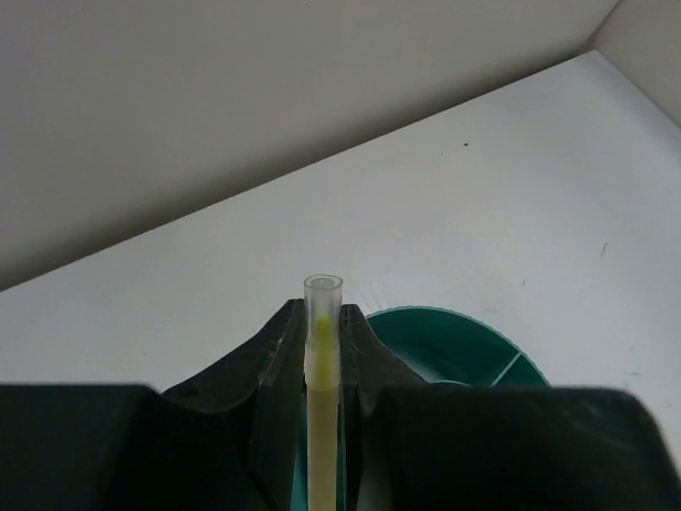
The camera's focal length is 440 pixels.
Find the real distance, not the image one, between the teal cup at [472, 336] and the spot at [630, 237]. Measure in metres. Tell me briefly.
Somewhere around 0.247 m.

The teal cup at [472, 336] and the spot at [630, 237]: which one is nearer to the camera? Answer in a sentence.
The teal cup at [472, 336] is closest.

camera to the spot at [237, 212] distance pls
Measure in metres. Tell me briefly.
Close to 0.356 m.

